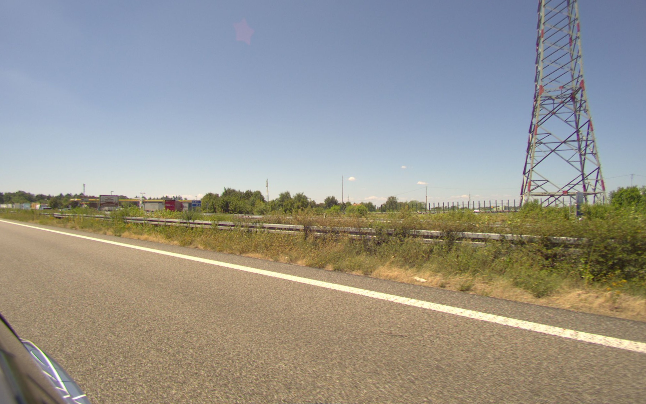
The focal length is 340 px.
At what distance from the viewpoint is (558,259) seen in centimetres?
563

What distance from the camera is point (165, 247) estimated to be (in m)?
11.6

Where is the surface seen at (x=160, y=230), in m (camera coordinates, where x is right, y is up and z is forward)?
(-7.52, -1.35, 16.02)

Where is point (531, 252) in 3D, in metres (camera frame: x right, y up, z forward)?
(4.03, -0.95, 6.34)

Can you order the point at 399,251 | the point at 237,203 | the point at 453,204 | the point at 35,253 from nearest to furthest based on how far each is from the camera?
the point at 399,251, the point at 35,253, the point at 453,204, the point at 237,203

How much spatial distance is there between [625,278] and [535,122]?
52.7 meters

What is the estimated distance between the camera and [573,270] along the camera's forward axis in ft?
18.9

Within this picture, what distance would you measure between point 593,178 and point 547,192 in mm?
5421

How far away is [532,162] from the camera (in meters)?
48.3

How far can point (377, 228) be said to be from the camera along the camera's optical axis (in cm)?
858

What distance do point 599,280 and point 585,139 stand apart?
52.5 metres

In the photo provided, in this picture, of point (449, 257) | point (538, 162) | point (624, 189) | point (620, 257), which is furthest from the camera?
point (538, 162)

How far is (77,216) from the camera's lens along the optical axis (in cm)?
2512

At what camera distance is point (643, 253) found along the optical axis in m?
5.32

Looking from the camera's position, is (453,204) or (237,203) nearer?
(453,204)

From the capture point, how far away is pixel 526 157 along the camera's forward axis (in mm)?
55056

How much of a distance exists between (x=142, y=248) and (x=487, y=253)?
10.7 m

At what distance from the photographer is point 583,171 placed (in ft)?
170

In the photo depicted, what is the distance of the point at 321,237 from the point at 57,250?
9.08 m

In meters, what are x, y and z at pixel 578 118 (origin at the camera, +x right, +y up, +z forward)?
(39.39, 12.12, 50.70)

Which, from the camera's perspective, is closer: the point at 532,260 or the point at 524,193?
the point at 532,260

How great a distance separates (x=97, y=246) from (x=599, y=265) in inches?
572

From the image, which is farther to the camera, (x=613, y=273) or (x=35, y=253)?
(x=35, y=253)
